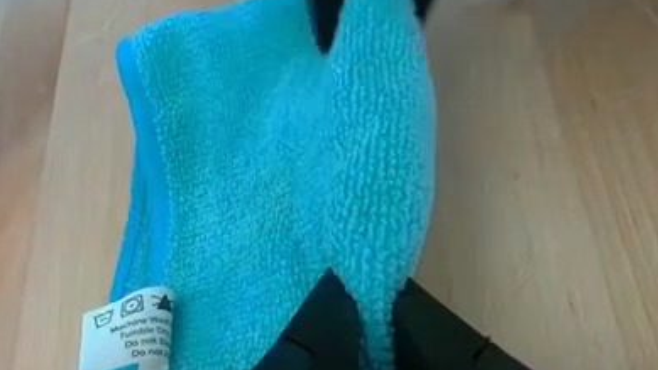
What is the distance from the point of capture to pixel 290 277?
126 mm

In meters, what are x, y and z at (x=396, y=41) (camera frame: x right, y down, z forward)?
(0.015, -0.032, 0.122)

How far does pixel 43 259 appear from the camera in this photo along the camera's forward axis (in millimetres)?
200

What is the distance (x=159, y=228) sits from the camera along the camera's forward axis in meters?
0.15

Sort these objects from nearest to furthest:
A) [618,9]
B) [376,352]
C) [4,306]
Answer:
[376,352]
[618,9]
[4,306]

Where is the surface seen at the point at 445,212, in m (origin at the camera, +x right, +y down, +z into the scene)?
(0.031, 0.007, 0.147)

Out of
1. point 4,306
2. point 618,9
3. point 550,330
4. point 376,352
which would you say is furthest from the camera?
point 4,306

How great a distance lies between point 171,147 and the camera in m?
0.16

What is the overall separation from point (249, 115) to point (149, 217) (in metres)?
0.04

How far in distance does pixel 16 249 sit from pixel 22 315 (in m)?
0.03

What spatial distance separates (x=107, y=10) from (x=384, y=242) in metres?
0.20

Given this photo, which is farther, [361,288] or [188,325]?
[188,325]

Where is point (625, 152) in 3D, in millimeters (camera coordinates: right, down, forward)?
(72, -8, 135)

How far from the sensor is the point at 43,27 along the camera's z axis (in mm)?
262

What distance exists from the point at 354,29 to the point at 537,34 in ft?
0.20

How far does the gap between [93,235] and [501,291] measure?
0.463 ft

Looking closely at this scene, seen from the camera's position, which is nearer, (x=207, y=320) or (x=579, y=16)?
(x=207, y=320)

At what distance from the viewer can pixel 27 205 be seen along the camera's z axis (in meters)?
0.21

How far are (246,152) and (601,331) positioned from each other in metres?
0.10

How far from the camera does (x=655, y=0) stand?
0.484ft

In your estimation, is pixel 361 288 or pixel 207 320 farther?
pixel 207 320

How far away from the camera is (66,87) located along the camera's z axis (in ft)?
0.77

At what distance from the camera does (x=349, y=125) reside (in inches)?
4.63
